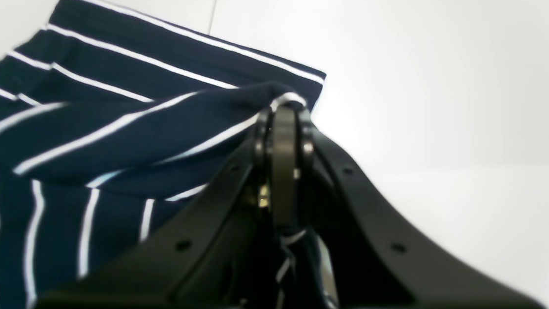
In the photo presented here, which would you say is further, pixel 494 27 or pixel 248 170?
pixel 494 27

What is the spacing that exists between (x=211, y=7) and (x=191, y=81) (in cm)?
7.1

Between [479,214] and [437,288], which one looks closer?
[437,288]

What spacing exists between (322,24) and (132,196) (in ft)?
0.573

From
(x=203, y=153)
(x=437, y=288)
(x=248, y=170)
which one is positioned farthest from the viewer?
(x=203, y=153)

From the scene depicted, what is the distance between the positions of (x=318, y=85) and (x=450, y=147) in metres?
0.099

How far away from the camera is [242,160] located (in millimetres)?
90

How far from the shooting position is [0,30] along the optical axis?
0.199 m

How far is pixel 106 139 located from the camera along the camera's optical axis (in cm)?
16.2

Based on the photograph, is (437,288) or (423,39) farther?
(423,39)

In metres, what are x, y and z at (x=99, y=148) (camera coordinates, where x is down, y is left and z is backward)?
(-0.004, 0.100, -0.161)

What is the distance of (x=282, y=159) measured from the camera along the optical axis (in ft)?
0.301

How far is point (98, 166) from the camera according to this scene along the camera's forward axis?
162 mm

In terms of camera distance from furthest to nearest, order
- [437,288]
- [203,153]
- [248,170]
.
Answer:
[203,153], [248,170], [437,288]

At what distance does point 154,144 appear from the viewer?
161 mm

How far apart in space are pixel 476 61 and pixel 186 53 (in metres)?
0.210

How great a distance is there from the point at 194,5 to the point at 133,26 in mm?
47

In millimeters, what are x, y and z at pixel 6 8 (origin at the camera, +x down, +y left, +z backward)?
(-108, 198, -205)

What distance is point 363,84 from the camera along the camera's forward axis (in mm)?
187

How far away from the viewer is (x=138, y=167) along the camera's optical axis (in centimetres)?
16.2

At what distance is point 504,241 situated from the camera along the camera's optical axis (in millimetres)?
161

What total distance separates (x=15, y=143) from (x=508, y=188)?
12.16 inches

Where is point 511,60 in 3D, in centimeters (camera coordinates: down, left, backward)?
(-7.1, -17.9, -19.1)
